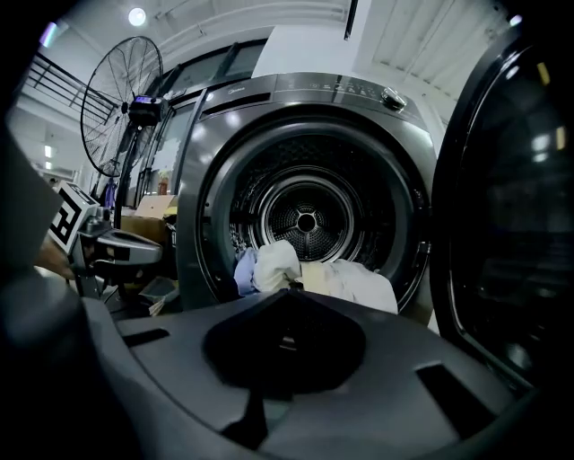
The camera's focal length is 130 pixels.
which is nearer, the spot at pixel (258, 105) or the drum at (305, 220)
The spot at pixel (258, 105)

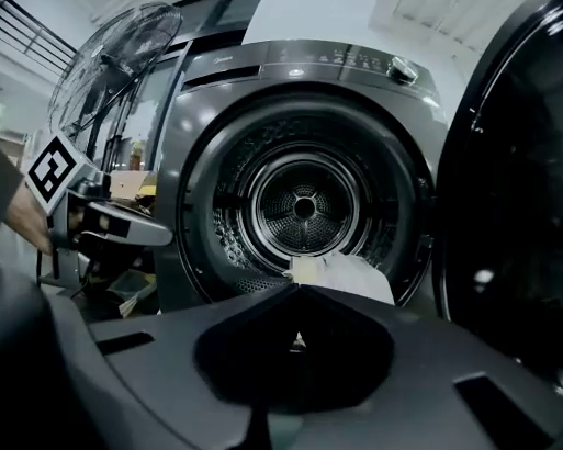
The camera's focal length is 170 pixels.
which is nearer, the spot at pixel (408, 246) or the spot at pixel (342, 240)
The spot at pixel (408, 246)

